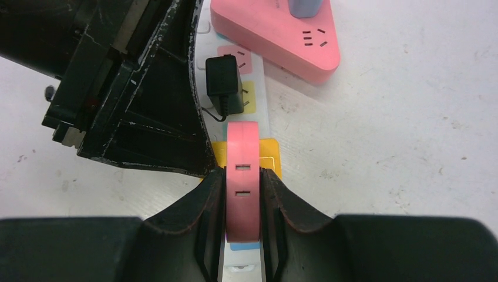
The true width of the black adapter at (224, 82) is 2.8 cm.
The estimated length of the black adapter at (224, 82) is 4.9 cm.
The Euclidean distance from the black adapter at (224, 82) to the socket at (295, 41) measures 8.2 cm.
